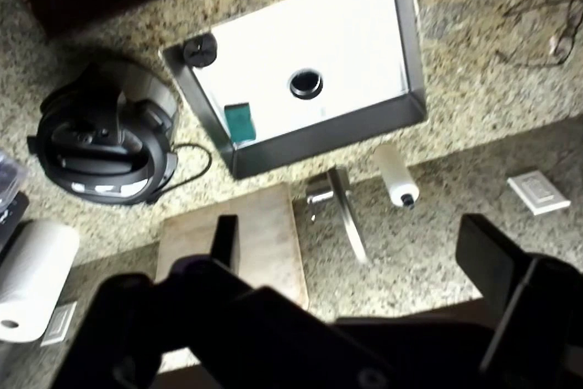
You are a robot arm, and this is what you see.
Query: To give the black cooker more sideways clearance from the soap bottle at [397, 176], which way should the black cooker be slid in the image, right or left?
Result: left
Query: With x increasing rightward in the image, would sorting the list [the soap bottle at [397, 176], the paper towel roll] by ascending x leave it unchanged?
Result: no
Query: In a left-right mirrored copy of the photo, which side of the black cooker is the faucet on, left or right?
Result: left
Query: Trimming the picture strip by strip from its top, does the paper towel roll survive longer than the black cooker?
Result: yes
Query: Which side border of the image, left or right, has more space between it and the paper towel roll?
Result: right
